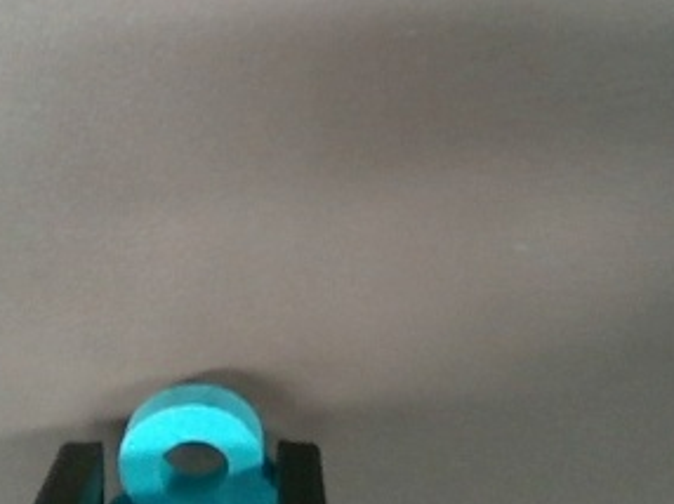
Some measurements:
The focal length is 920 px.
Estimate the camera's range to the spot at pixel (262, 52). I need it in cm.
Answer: 14.7
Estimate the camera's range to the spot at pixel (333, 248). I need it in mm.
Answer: 159
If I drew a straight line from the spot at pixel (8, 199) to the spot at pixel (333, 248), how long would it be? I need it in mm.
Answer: 57
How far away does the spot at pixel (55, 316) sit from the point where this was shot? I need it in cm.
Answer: 16.1
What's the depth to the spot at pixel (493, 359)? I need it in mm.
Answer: 166
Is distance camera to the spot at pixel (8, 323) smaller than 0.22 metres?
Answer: Yes.
